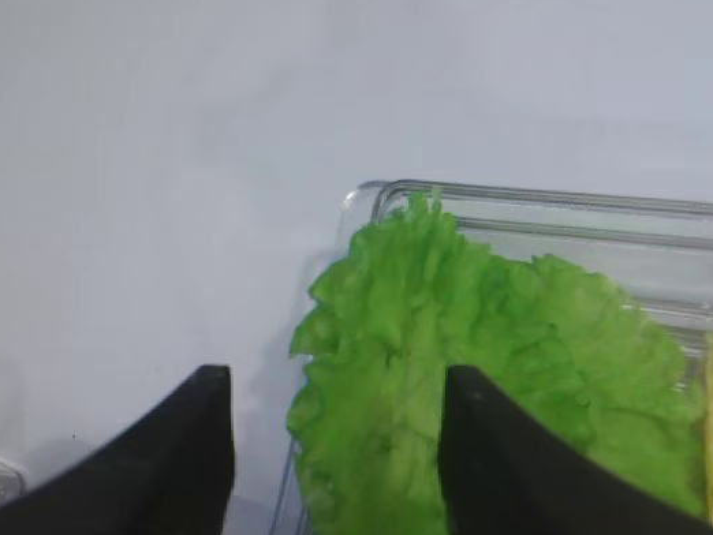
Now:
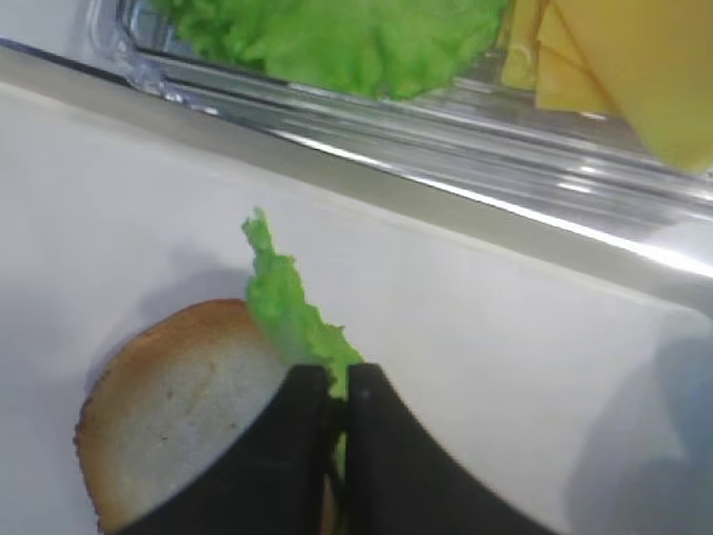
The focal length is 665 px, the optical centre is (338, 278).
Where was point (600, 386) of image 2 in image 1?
out of view
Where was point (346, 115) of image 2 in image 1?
out of view
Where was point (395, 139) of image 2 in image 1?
out of view
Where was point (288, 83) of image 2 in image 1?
out of view
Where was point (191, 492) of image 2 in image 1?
on the gripper
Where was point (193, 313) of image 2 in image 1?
out of view
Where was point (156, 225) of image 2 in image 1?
out of view
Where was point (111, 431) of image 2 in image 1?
out of view
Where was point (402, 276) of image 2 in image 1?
out of view
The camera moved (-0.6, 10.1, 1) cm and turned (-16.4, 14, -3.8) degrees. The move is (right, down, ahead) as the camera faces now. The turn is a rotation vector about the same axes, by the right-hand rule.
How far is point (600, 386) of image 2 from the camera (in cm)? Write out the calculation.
Same point in image 1: out of view, so can't triangulate
Depth by eye: about 23.0 cm
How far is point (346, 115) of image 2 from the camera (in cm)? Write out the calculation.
Same point in image 1: out of view, so can't triangulate
Depth by eye: about 19.7 cm
